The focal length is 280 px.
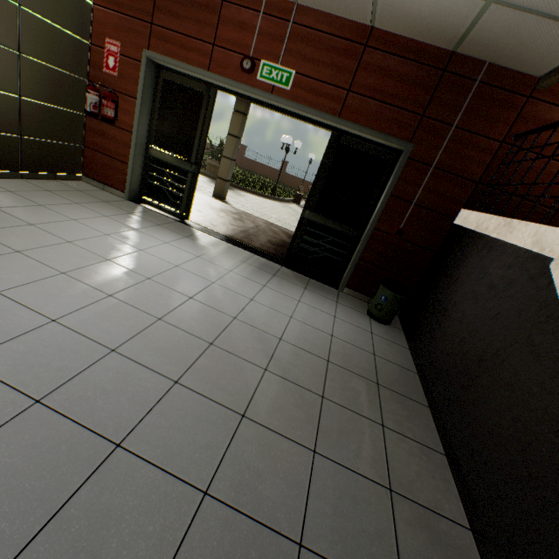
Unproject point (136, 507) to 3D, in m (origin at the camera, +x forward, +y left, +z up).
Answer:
(1.22, 0.62, -1.00)

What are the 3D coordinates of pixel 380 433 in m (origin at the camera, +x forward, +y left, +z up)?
(2.08, -0.75, -1.15)

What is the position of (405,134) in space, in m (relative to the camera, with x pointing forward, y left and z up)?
(3.66, -1.65, 1.90)

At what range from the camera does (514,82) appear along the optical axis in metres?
3.25

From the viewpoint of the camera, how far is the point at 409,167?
376cm

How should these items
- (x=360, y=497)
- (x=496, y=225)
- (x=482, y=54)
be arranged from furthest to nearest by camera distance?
1. (x=482, y=54)
2. (x=496, y=225)
3. (x=360, y=497)

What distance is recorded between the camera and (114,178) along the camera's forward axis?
4914 millimetres

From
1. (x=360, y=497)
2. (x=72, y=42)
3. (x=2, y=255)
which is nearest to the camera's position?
(x=360, y=497)

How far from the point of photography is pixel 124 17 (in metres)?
4.07

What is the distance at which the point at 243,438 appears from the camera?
168 cm

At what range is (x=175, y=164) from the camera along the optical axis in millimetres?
4703

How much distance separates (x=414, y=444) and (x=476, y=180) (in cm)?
332

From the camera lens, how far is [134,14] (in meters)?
4.03

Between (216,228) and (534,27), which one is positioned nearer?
(534,27)

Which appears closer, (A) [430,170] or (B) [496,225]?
(B) [496,225]

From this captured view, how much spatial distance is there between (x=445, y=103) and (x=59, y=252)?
15.4 ft

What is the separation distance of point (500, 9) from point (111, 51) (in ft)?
16.3

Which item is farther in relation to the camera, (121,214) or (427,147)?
(121,214)

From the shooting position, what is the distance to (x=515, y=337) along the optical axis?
81.5 inches

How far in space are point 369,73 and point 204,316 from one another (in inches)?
143

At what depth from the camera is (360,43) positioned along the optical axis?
137 inches

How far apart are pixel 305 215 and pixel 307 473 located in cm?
355

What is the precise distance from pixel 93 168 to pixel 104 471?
5.27 meters
